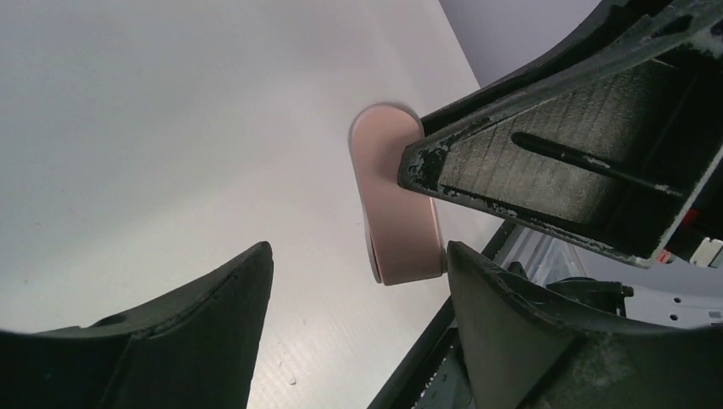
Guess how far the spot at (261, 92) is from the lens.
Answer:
0.33 meters
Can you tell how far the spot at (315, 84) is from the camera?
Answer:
0.37 meters
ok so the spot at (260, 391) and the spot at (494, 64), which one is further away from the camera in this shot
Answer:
the spot at (494, 64)
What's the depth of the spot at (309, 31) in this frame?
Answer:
0.38 meters
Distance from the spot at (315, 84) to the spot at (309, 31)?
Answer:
0.06 meters
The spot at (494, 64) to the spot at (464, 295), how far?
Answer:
0.60 meters
